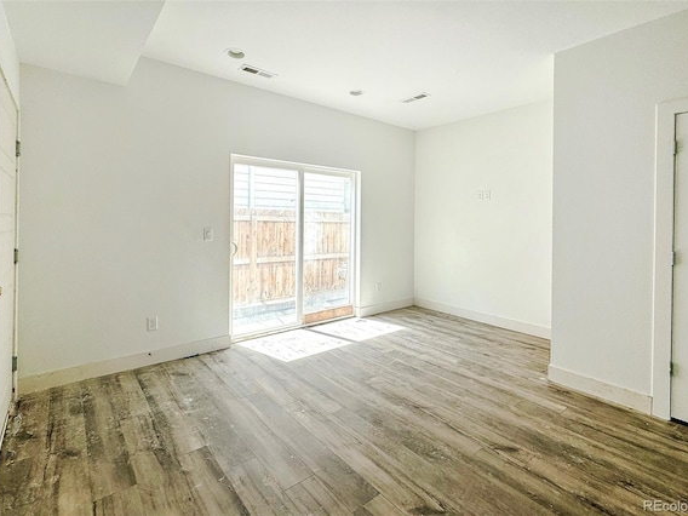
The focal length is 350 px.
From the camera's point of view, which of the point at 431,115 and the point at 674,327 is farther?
the point at 431,115

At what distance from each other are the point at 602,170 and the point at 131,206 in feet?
13.2

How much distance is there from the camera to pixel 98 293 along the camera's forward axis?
3.01 meters

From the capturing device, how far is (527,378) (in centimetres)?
317

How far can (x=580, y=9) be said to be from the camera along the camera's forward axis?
8.02 feet

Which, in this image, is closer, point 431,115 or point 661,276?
point 661,276

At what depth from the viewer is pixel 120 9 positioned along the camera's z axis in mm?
2068

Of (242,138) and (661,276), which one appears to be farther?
(242,138)

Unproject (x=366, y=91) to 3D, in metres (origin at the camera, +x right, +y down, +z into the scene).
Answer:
(0.25, -1.91, 3.99)

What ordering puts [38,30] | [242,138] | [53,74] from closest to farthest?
[38,30] < [53,74] < [242,138]

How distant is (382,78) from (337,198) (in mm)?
1748

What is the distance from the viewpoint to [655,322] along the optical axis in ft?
8.47

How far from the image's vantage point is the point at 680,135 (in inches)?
97.2

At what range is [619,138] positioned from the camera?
2719 millimetres

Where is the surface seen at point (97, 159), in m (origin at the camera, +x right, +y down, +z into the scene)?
(-2.15, -0.86, 2.96)

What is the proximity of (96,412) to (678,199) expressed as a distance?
439cm

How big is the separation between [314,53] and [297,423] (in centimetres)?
304

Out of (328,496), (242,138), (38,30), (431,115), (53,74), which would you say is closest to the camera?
(328,496)

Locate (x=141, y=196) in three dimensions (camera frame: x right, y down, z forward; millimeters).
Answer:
(-1898, -571, 3184)

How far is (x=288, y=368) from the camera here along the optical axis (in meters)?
3.30

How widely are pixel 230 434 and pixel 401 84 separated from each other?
3656 mm

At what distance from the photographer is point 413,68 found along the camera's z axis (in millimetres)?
3376

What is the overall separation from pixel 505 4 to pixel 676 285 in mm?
2285
